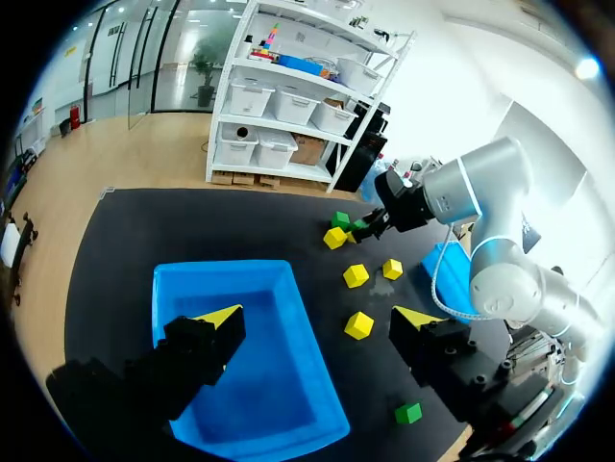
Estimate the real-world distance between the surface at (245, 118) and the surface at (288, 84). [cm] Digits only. 59.2
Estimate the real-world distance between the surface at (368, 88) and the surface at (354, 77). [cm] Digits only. 14.9
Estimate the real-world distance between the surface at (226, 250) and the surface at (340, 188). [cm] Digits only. 177.1
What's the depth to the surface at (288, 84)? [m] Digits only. 1.333
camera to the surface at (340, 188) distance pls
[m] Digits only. 1.964
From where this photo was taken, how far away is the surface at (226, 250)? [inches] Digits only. 12.0
